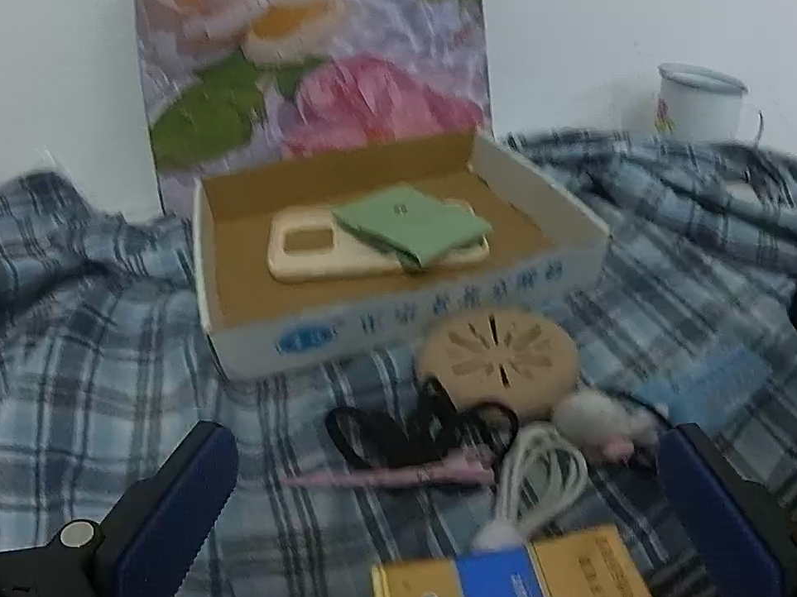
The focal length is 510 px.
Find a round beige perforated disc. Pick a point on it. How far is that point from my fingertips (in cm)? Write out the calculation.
Where the fingertips would meet: at (447, 411), depth ≈ 13.1 cm
Round beige perforated disc: at (499, 365), depth ≈ 24.1 cm
Ahead = object depth - fingertip depth = 24.1 - 13.1 = 11.0 cm
Right of the fingertips ≈ 2.5 cm
Down from the fingertips ≈ 0.7 cm
Straight-line distance = √(ahead² + right² + down²) = √(11.0² + 2.5² + 0.7²) = 11.3 cm
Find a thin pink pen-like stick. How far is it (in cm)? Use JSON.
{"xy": [400, 476], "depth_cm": 18.7}
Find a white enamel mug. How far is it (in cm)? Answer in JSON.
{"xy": [702, 100], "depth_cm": 45.9}
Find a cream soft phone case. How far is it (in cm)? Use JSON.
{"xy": [317, 255], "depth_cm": 33.6}
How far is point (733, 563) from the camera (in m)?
0.07
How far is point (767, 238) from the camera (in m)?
0.34
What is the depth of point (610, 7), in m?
0.50
